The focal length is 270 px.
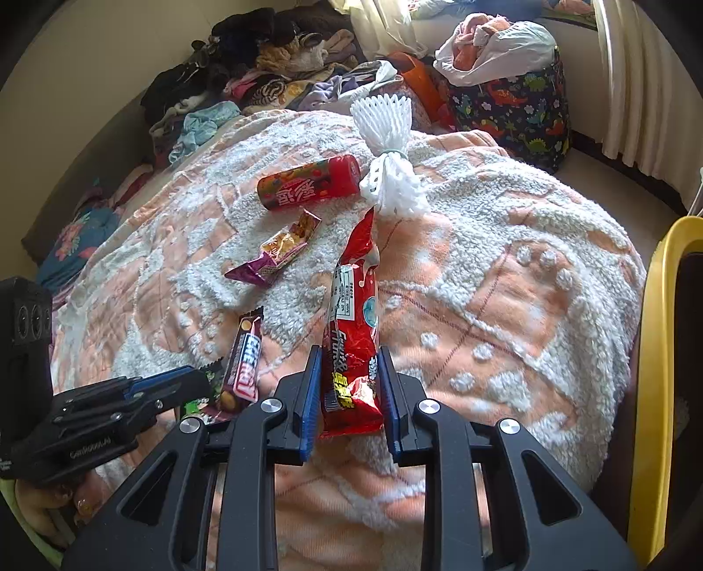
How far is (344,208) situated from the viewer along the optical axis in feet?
0.687

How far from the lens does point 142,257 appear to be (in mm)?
379

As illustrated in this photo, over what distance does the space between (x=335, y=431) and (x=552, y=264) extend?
0.467 ft

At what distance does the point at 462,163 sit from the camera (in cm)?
19.6

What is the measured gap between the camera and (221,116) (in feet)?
3.284

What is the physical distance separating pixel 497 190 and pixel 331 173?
0.130 meters

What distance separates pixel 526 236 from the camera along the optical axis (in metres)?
0.139

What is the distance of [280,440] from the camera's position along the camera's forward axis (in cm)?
6.7

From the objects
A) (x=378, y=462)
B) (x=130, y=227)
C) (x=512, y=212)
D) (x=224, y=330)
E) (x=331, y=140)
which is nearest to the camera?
(x=378, y=462)

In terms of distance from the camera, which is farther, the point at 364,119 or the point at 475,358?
the point at 364,119

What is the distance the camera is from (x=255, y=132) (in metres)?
0.495

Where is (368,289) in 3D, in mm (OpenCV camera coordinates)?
(9, 0, 124)

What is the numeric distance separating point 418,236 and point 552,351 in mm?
107

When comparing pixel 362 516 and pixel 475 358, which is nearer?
pixel 362 516

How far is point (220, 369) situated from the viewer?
0.502 ft

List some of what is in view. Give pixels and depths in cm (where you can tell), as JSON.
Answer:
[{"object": "yellow-rimmed bin", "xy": [660, 372]}, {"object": "white foam net", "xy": [390, 159]}, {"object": "brown bar wrapper", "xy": [246, 364], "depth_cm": 13.6}, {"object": "red tube", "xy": [308, 183], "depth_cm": 20.9}, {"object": "purple-yellow wrapper", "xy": [276, 254], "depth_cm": 19.0}, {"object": "long red wrapper", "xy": [354, 316], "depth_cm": 11.6}]

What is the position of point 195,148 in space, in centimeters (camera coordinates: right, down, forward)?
(-65.3, -59.3, 89.3)

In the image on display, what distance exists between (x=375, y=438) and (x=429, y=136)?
27.3cm
